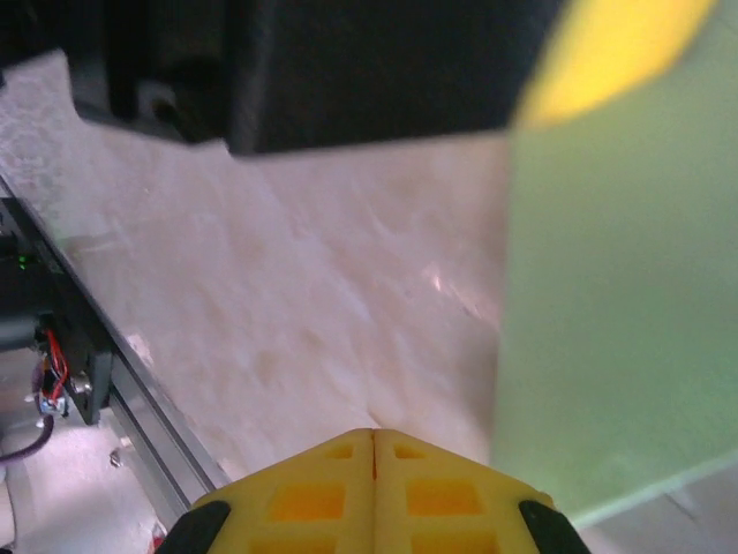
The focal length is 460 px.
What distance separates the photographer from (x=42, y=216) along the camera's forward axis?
31.5cm

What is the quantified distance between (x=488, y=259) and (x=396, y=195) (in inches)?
1.13

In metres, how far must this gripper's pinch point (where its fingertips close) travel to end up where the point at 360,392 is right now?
0.038

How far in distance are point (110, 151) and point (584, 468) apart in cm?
23.9

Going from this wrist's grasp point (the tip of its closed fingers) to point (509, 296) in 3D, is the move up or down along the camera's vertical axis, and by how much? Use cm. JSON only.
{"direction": "up", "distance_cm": 3.2}

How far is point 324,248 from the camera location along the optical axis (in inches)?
5.21

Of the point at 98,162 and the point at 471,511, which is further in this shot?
the point at 98,162

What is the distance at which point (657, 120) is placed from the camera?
0.246ft

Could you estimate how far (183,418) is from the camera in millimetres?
211

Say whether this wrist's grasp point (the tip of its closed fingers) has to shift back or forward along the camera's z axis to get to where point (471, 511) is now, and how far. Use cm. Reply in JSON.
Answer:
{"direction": "back", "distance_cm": 2.8}

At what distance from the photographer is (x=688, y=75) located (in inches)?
2.82

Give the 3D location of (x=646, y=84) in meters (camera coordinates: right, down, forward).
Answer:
(0.047, -0.033, 0.075)

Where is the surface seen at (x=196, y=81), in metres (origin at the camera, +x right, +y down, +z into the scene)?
(-0.023, -0.027, 0.060)

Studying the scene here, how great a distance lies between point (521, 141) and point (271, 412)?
0.123 meters

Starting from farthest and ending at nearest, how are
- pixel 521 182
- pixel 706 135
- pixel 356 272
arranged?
pixel 356 272
pixel 521 182
pixel 706 135

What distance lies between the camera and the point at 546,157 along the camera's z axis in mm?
88

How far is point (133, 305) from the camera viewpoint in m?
0.231

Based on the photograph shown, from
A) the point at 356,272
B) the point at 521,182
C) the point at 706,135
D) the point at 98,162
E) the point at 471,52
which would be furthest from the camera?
the point at 98,162

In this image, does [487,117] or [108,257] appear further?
[108,257]

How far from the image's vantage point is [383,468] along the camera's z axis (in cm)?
7.3

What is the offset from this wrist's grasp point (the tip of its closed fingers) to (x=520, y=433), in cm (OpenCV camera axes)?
(3.3, -0.2, 0.7)

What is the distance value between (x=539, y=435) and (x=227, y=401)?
0.127 meters

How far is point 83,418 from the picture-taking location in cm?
29.2

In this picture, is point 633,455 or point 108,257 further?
point 108,257

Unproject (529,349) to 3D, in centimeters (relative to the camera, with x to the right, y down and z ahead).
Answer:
(3.4, 1.4, 9.6)

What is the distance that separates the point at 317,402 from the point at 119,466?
0.685ft

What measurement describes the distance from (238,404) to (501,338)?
117mm
